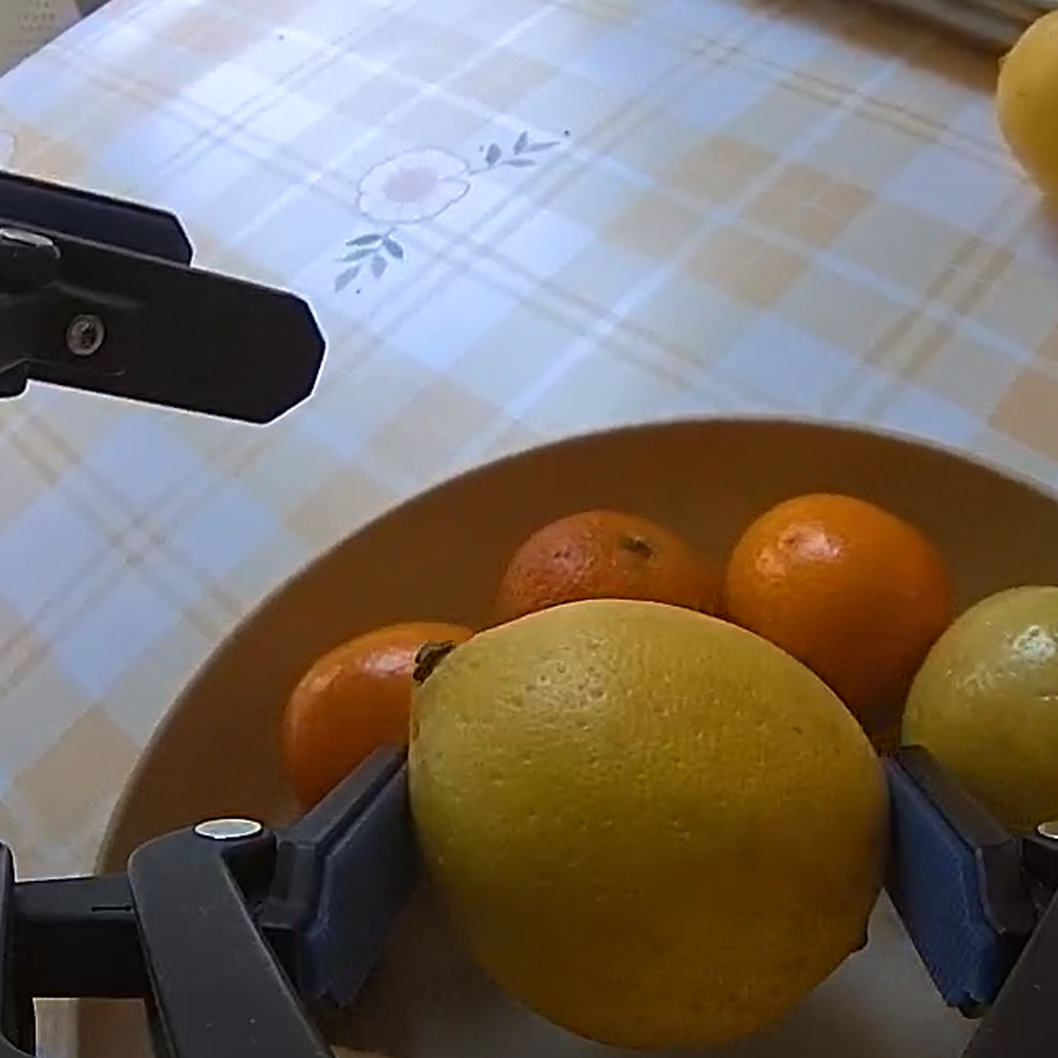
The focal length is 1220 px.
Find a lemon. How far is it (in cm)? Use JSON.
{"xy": [647, 810], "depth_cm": 11.3}
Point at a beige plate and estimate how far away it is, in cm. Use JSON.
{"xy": [873, 1036], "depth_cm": 17.2}
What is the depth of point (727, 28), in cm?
34.5
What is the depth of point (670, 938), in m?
0.111
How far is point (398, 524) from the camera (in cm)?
21.1
